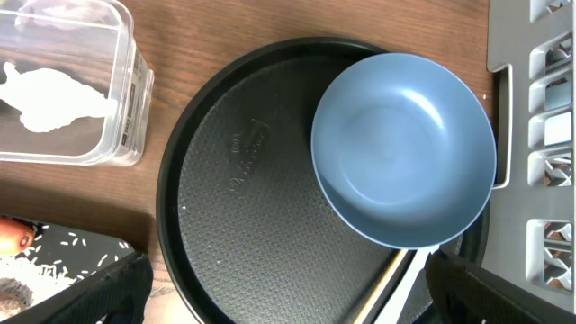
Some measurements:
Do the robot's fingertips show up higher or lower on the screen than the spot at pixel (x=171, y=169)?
lower
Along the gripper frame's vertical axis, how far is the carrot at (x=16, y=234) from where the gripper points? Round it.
down 10 cm
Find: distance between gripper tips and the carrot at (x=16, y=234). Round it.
29 cm
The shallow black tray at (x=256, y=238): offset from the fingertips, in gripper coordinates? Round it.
left 3 cm, then down 14 cm, then forward 17 cm
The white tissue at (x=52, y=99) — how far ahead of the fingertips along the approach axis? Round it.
20 cm
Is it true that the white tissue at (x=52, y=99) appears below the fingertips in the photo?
no
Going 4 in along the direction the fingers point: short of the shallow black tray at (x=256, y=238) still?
yes
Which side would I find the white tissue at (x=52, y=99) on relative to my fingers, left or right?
left
